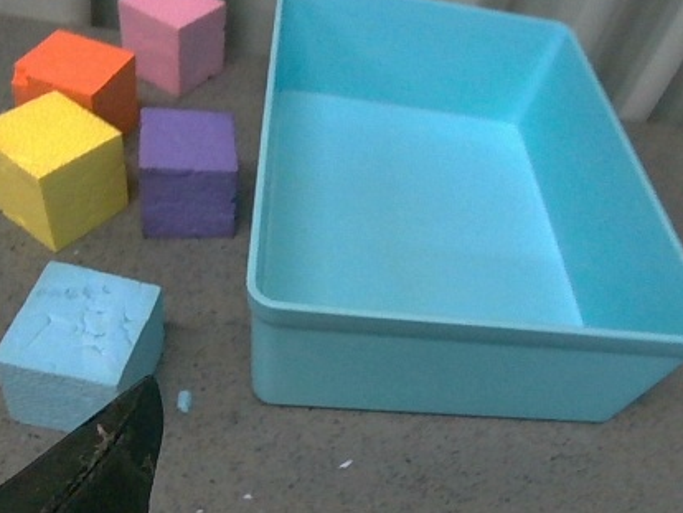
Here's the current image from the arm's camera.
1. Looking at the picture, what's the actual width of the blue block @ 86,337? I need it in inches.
3in
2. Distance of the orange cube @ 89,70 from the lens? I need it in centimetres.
44cm
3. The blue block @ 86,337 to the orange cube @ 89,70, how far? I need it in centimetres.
21cm
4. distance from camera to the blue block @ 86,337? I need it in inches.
12in
